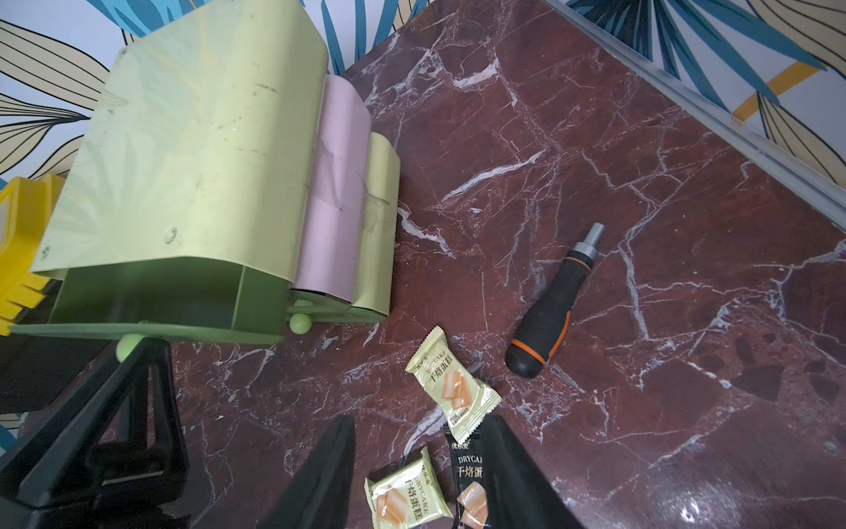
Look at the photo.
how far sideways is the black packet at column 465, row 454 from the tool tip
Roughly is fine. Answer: Around 0.04 metres right.
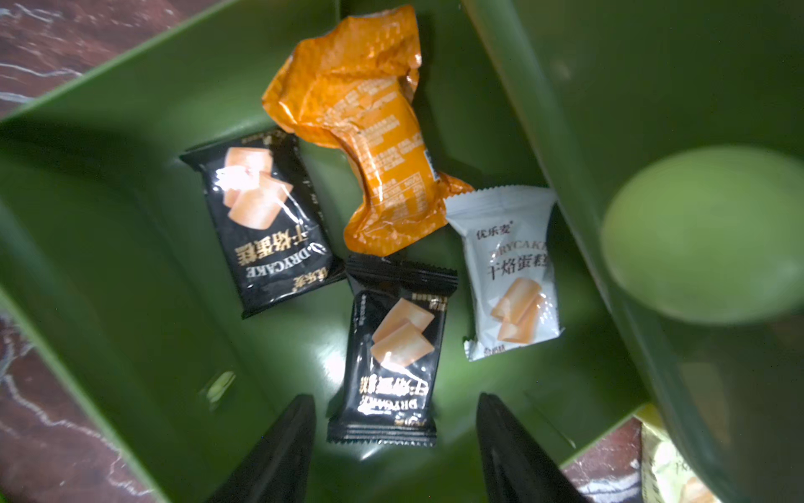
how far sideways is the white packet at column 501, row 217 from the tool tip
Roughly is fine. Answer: Around 0.05 metres right.
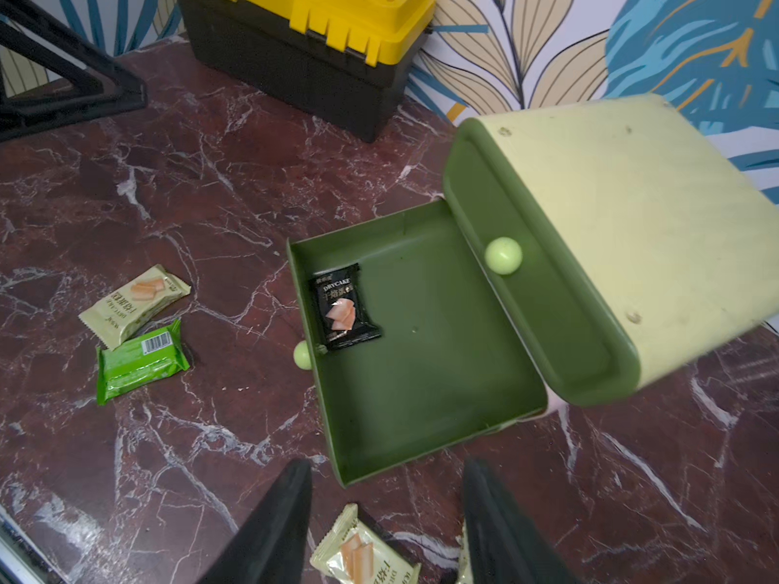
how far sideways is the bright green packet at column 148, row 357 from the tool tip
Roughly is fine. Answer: Around 0.23 metres left.
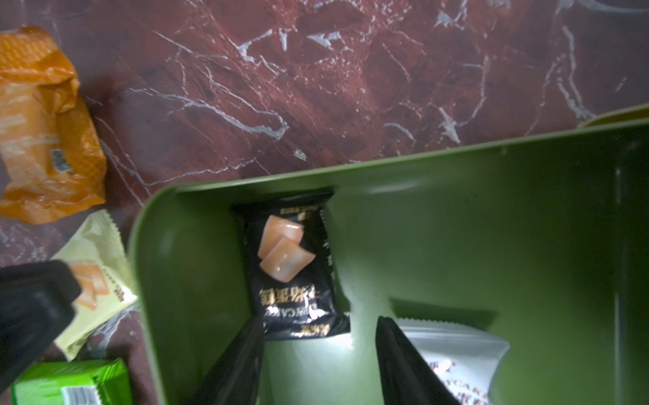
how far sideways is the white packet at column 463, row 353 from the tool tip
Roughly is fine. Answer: Around 0.07 metres right.
